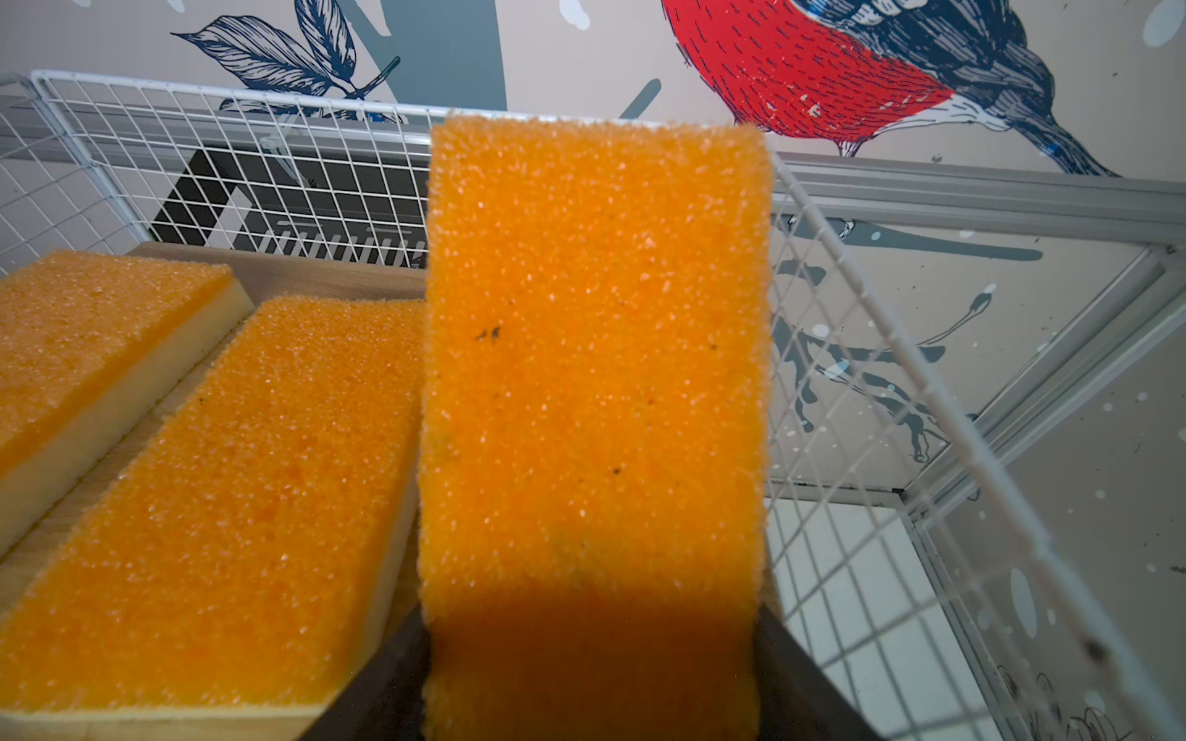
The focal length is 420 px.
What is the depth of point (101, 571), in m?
0.090
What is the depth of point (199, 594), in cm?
8.8
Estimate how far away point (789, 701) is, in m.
0.064
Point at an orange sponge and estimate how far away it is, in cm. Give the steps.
Pixel: (595, 438)
Opposite edges: (424, 428), (764, 436)
Apparent span = √((764 - 424)² + (436 - 428)²) = 340 px
Physical span ≈ 6.3 cm
Depth = focal length × physical span / apparent span = 420 × 6.3 / 340 = 7.8 cm
